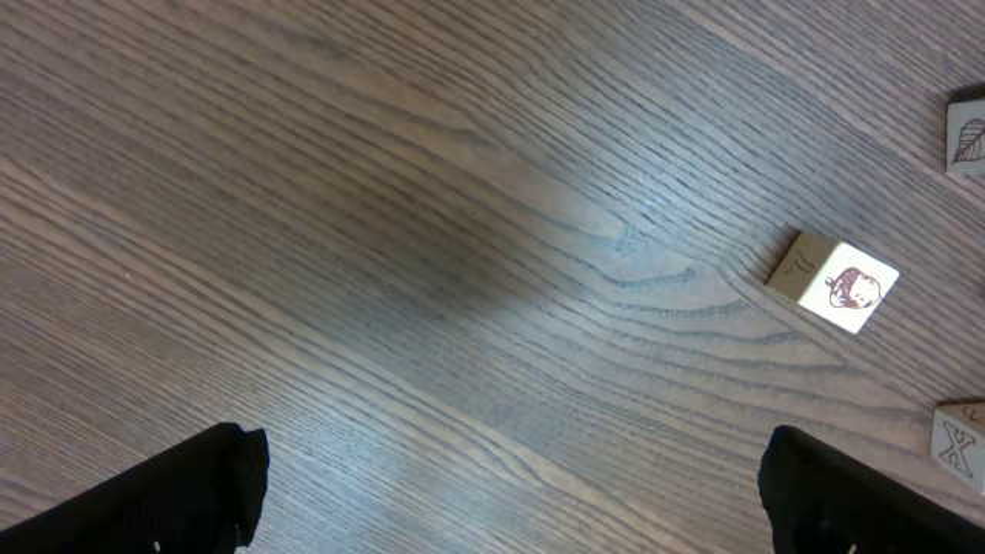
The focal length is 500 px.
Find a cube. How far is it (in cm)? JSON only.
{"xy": [828, 276], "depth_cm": 20.6}
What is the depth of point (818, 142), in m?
0.222
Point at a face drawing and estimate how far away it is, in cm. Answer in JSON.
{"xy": [856, 293], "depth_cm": 20.6}
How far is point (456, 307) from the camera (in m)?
0.242
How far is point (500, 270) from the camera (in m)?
0.238
